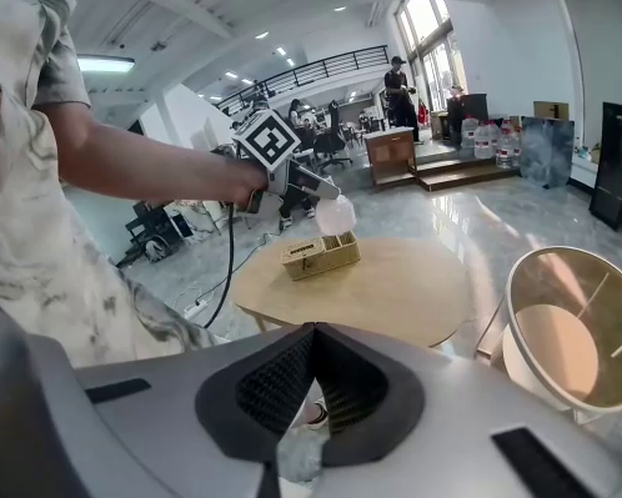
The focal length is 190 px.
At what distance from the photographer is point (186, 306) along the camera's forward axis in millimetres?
1728

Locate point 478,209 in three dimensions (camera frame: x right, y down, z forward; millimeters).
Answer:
(1698, -372, 1500)

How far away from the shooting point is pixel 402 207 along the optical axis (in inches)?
78.85

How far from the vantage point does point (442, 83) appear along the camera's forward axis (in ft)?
11.17

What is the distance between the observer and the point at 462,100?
6.514ft

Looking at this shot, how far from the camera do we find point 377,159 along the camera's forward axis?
2.28 m

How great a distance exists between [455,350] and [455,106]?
3.74 meters

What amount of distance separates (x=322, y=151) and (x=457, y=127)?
8.206ft

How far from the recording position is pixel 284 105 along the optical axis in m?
6.03

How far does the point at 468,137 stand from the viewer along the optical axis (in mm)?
2169

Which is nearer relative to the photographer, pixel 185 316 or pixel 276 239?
pixel 185 316

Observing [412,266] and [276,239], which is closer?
[412,266]

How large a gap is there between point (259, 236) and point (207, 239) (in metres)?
1.29

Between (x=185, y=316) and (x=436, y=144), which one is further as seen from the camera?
(x=436, y=144)

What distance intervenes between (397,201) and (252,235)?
2.02 m

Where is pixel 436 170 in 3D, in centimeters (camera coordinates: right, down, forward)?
(177.5, -108.7, 223.3)

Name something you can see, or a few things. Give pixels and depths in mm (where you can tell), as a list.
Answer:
- wooden organizer box [320, 255]: 761 mm
- container [337, 214]

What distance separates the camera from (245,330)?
1308mm
